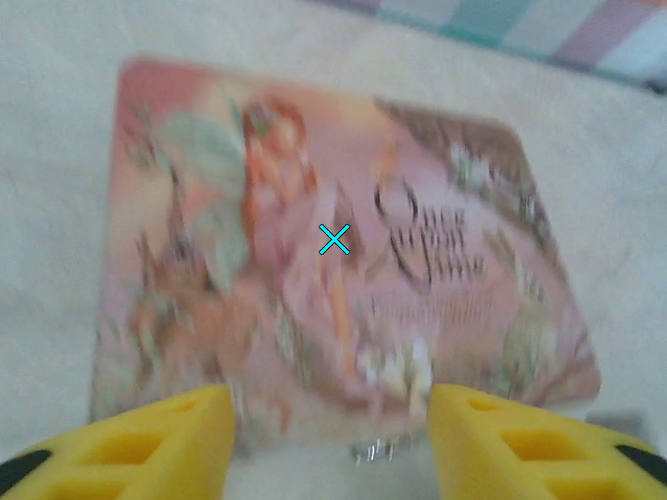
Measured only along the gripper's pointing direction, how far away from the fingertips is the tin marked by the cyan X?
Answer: Still 106 mm.
